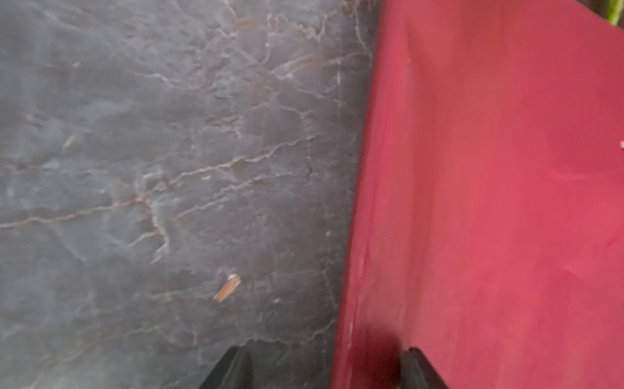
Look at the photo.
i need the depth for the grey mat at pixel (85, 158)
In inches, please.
Depth: 3.5 inches.
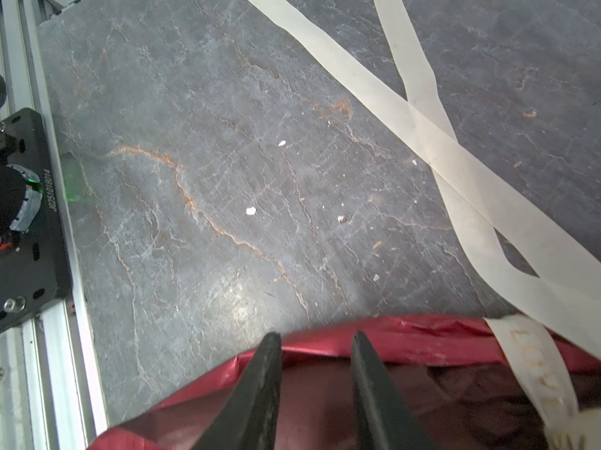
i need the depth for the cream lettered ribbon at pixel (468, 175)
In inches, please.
Depth: 6.9 inches.
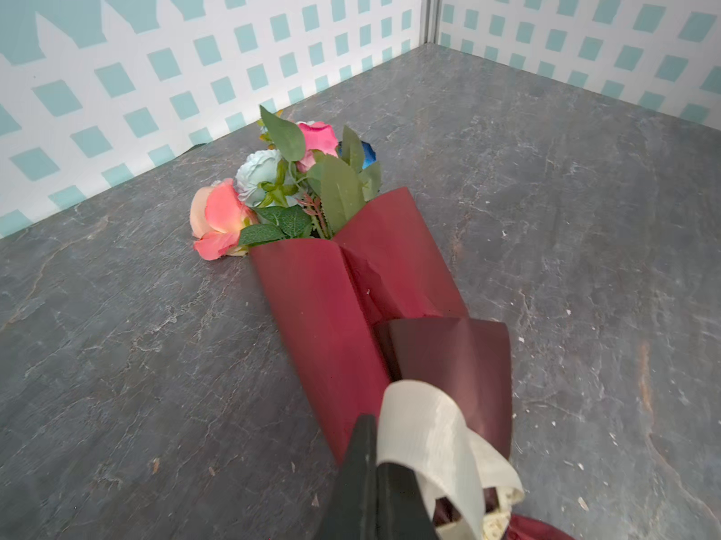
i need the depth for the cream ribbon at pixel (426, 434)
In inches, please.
Depth: 3.0 inches.
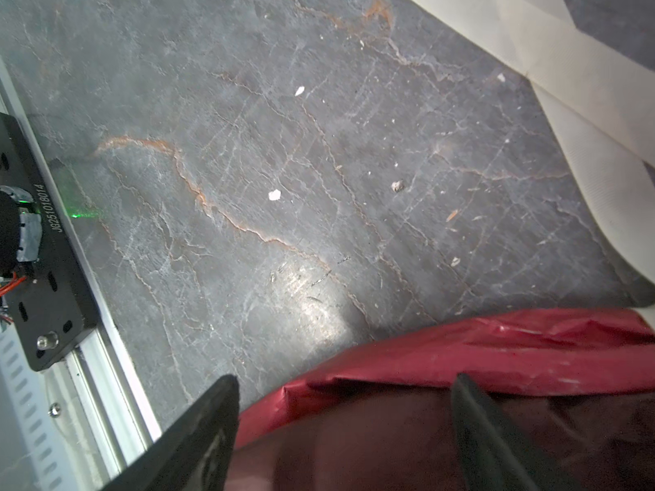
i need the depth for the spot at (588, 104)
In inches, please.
Depth: 4.5 inches.
